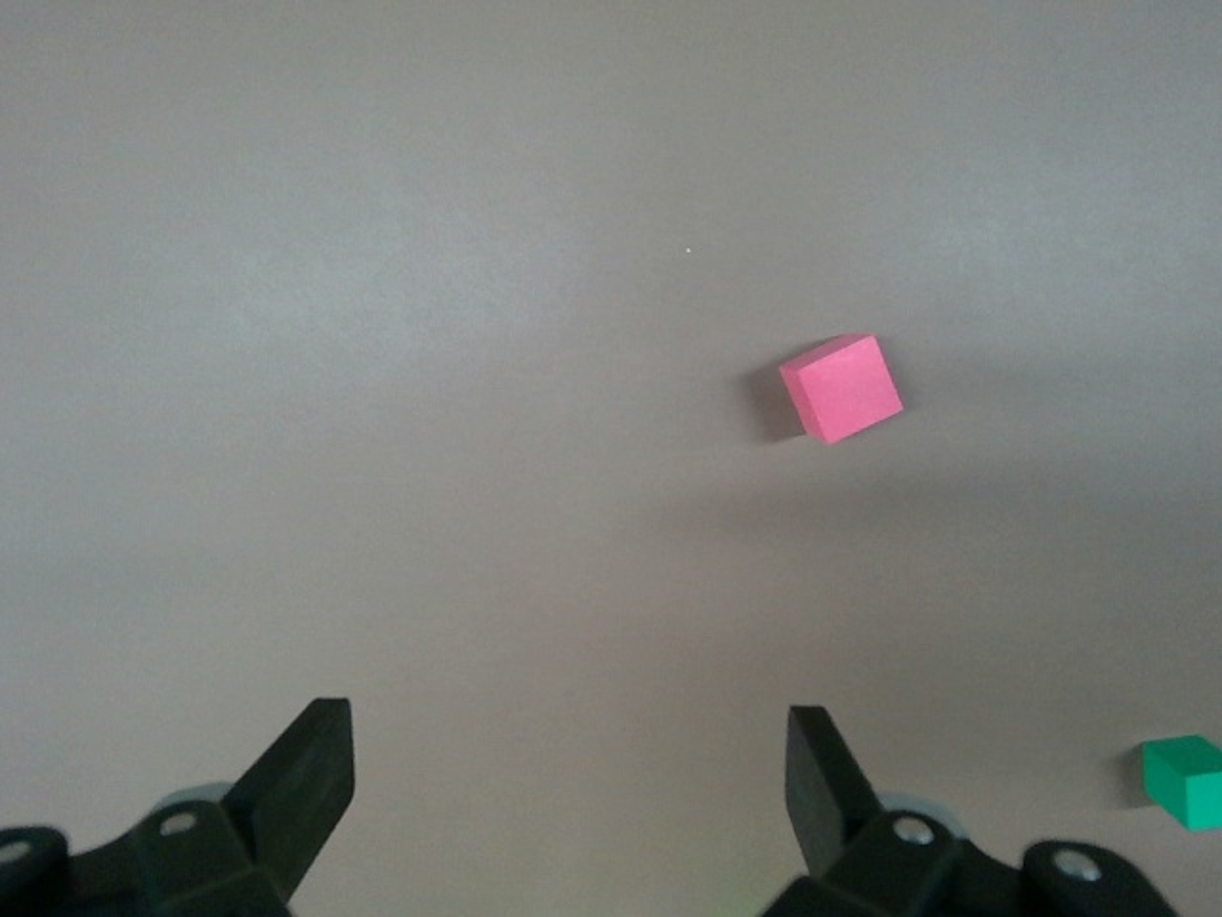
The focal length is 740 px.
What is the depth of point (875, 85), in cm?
54.3
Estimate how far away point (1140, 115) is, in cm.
54.6
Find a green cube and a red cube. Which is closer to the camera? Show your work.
Green cube: at (1184, 780), depth ≈ 59.2 cm
Red cube: at (842, 386), depth ≈ 52.4 cm
Compare the depths: 52.4 < 59.2
Answer: red cube
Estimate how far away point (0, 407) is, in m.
0.590
